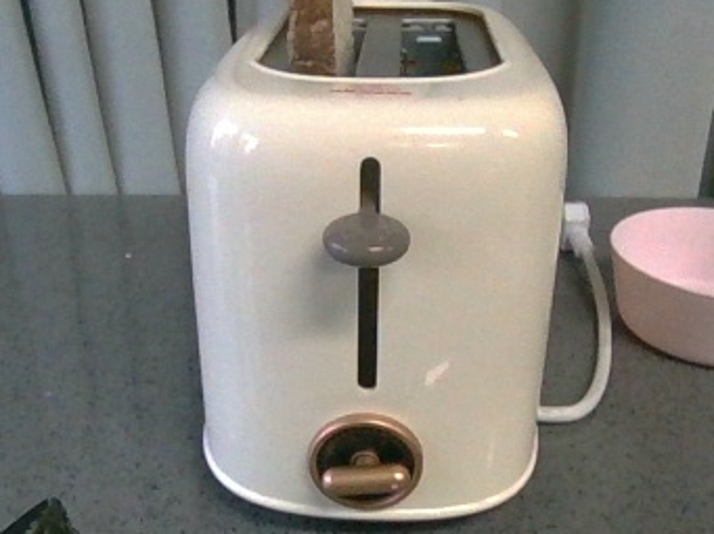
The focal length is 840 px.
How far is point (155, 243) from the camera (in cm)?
54.8
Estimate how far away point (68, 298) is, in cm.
48.4
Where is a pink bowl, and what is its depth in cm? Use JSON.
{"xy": [683, 294], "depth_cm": 39.1}
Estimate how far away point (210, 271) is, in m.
0.269
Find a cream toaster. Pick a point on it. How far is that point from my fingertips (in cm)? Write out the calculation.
Where the fingertips would meet: at (406, 508), depth ~ 10.2 cm
Cream toaster: at (377, 204), depth ~ 24.4 cm
Ahead = object depth - fingertip depth = 24.4 - 10.2 = 14.2 cm
Right of the fingertips ~ 0.4 cm
Down from the fingertips ~ -5.9 cm
Total distance = sqrt(ahead**2 + right**2 + down**2) = sqrt(14.2**2 + 0.4**2 + (-5.9)**2) = 15.4 cm
